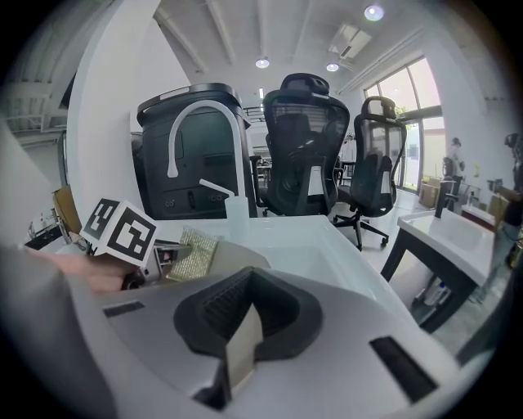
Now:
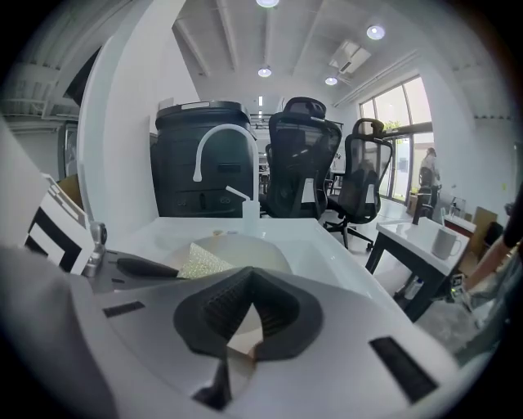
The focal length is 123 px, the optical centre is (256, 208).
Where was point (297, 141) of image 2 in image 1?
[298, 123]
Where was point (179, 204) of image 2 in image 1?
[167, 204]
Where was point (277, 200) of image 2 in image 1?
[279, 194]
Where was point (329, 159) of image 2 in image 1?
[338, 142]
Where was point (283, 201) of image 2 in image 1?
[287, 195]
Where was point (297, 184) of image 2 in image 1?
[302, 174]
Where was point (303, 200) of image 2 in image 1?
[310, 192]
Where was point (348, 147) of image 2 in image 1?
[358, 129]
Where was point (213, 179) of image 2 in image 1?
[199, 174]
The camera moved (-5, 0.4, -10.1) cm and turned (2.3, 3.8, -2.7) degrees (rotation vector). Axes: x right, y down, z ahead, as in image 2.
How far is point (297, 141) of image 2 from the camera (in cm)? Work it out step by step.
Same point in image 1: (298, 123)
Lens distortion: too large to triangulate
Depth by eye ~ 65.0 cm
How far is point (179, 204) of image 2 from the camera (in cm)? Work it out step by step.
Same point in image 1: (167, 204)
Lens distortion: too large to triangulate
Depth by eye ~ 58.3 cm
